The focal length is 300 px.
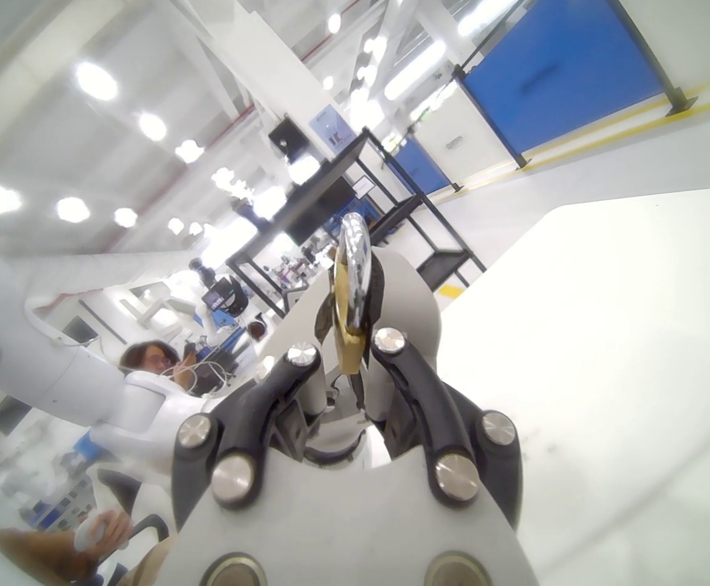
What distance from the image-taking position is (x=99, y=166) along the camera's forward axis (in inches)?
131.04

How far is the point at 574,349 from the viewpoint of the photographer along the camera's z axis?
0.330m

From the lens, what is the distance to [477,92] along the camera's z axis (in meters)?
2.486

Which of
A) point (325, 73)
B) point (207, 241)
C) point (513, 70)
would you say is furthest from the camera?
point (207, 241)

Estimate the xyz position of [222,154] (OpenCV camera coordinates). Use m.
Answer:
(-2.110, -2.207, 4.532)

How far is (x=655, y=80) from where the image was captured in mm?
1461

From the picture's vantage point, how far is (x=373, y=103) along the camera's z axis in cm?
494.0

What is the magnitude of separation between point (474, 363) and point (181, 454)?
0.437m

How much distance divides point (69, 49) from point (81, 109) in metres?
0.963

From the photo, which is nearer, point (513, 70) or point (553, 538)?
point (553, 538)

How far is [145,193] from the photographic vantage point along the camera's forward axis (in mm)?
4327

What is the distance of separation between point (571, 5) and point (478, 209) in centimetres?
177.3

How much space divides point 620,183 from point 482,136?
1895 millimetres

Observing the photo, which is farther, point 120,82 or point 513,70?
point 120,82

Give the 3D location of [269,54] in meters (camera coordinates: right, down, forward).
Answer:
(-0.776, -2.178, 2.502)

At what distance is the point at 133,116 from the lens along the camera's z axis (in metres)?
3.116

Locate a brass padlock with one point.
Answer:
(349, 349)

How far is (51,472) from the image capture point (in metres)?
2.290
